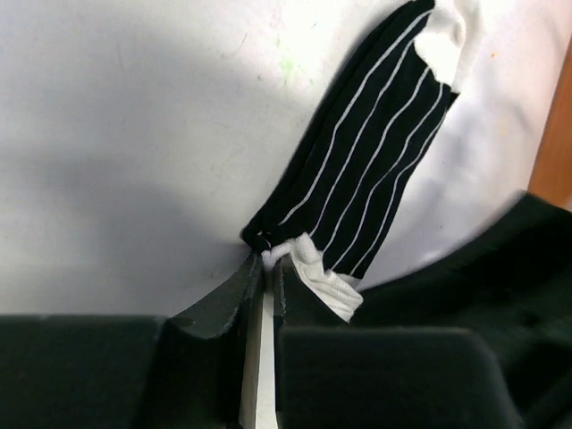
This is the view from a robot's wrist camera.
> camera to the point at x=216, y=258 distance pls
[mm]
Its depth is about 140 mm.
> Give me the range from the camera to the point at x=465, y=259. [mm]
176 mm from the camera.
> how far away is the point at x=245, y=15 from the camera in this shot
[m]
It's 0.113 m away.
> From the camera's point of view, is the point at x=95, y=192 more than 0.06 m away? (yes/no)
Yes.
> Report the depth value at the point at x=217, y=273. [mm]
143 mm, roughly.
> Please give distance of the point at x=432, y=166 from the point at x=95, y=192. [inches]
Looks like 7.6 in.
